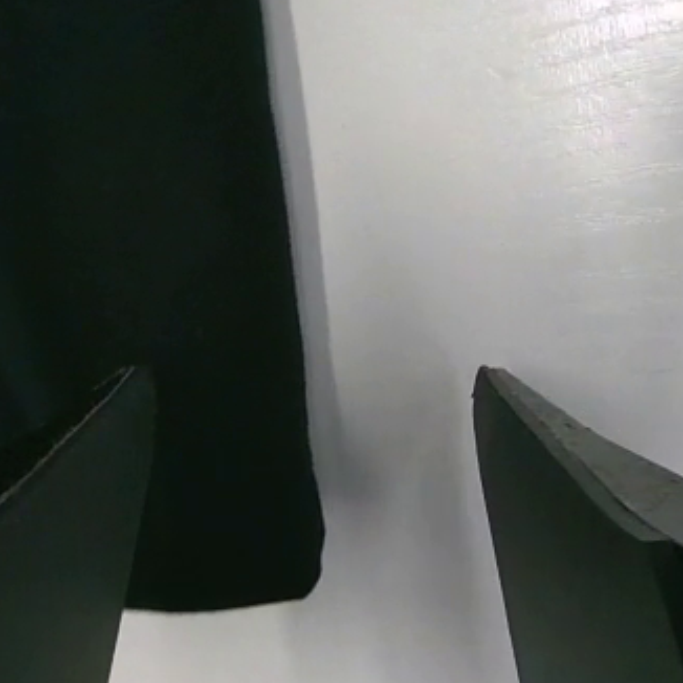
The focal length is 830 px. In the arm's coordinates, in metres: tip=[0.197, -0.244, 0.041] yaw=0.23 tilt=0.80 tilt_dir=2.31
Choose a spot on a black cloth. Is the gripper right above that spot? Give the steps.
Black cloth: at (3, 195)
Going straight down, the gripper lands at: (380, 350)
Gap right in the picture ≈ -0.084 m
Gap up in the picture ≈ 0.031 m
Picture right, in the arm's axes = (cos(yaw), sin(yaw)) = (cos(0.23), sin(0.23)) = (0.974, 0.228)
Picture up, in the arm's axes = (-sin(yaw), cos(yaw)) = (-0.228, 0.974)
Move = gap right × picture right + gap up × picture up = -0.084 × (0.974, 0.228) + 0.031 × (-0.228, 0.974) = (-0.089, 0.011) m
Goal = tip + move = (0.197, -0.244) + (-0.089, 0.011) = (0.108, -0.233) m
Distance to move = √((-0.089)² + 0.011²) = 0.090 m
Lined up (within 0.02 m)? 0.090 ≥ 0.02, so no
